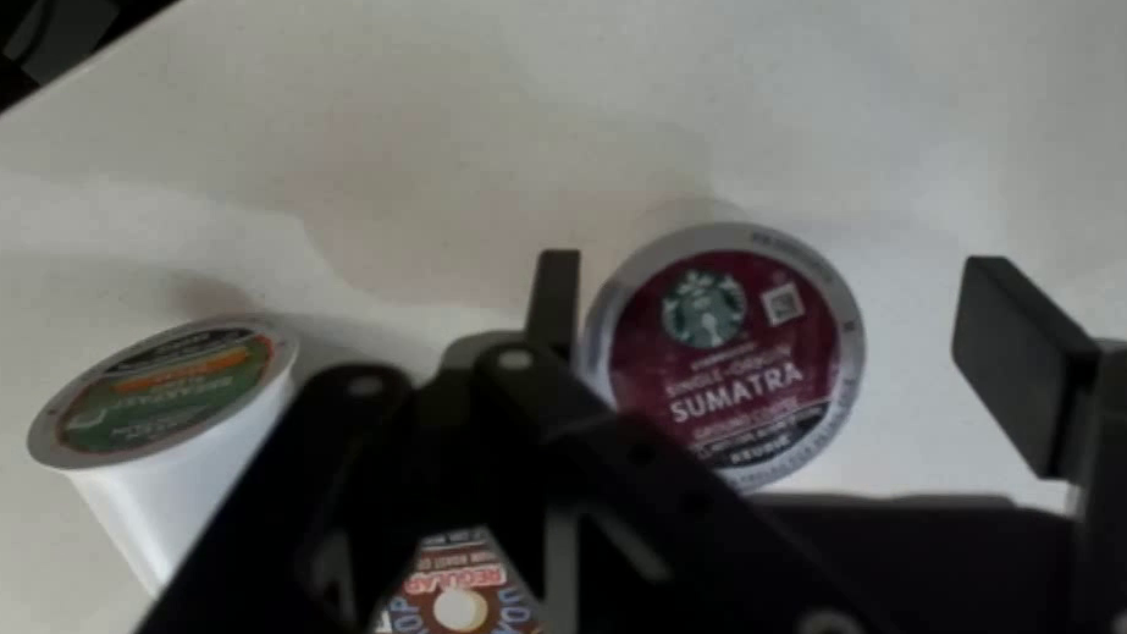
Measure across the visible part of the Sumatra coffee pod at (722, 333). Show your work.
Physical size ≈ 5.6 cm
Endpoints: (620, 267), (846, 415)
Apparent size = sqrt((846 - 620)^2 + (415 - 267)^2) = 270 px
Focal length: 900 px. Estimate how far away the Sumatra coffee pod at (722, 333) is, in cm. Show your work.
Distance = focal length * physical size / apparent size = 900 * 5.6 / 270 = 18.7 cm
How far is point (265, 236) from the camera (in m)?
0.203
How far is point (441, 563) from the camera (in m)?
0.173
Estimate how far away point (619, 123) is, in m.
0.198
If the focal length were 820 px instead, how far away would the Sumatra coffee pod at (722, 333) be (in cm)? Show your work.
Distance = focal length * physical size / apparent size = 820 * 5.6 / 270 = 17.0 cm
